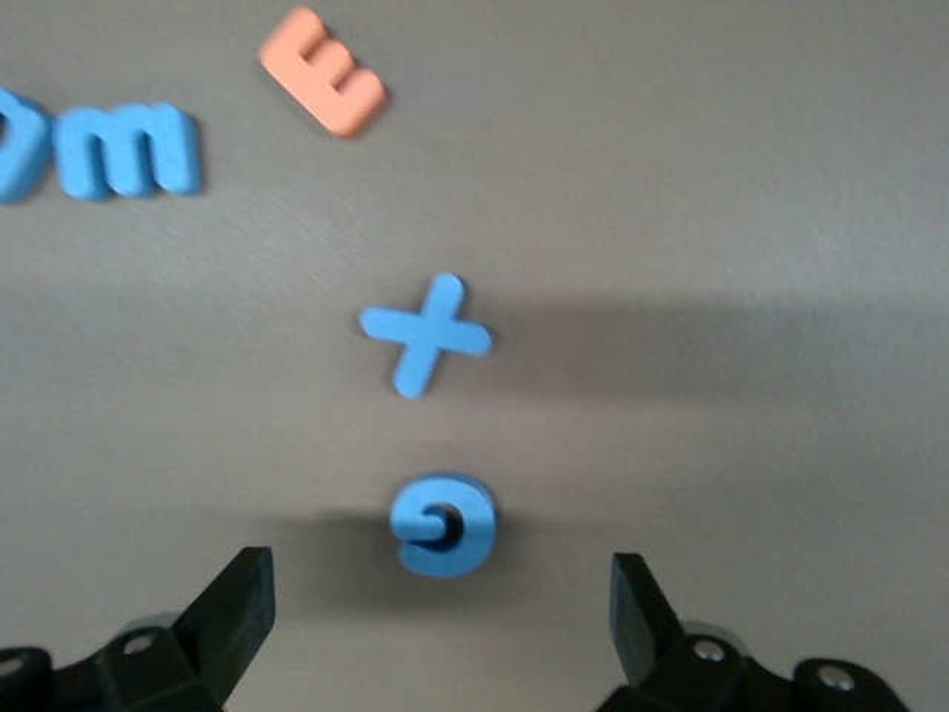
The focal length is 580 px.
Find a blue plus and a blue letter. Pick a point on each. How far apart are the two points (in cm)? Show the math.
Blue plus: pixel (430, 333), depth ≈ 16.7 cm
Blue letter: pixel (104, 149), depth ≈ 16.7 cm
Difference in the image plane ≈ 11.0 cm
Depth difference = 16.7 - 16.7 = 0.0 cm
Distance = √(difference in the image plane² + depth difference²) = √(11.0² + 0.0²) = 11.0 cm
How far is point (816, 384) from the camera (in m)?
0.177
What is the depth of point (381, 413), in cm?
17.7
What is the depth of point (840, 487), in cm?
18.0
